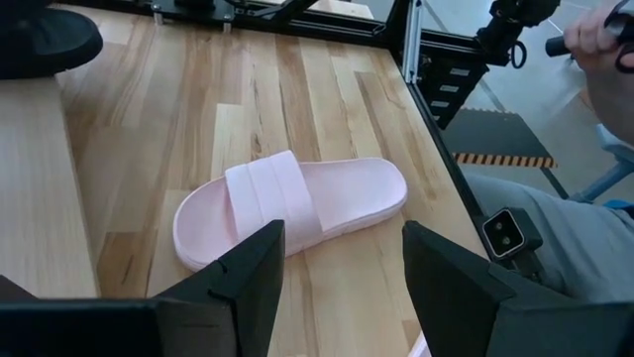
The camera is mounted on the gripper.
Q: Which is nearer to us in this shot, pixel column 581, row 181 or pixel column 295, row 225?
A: Pixel column 295, row 225.
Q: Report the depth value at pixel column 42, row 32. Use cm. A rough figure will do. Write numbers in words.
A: Thirty-three centimetres.
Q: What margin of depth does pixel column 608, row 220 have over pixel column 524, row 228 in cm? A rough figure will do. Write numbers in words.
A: Eighteen centimetres.
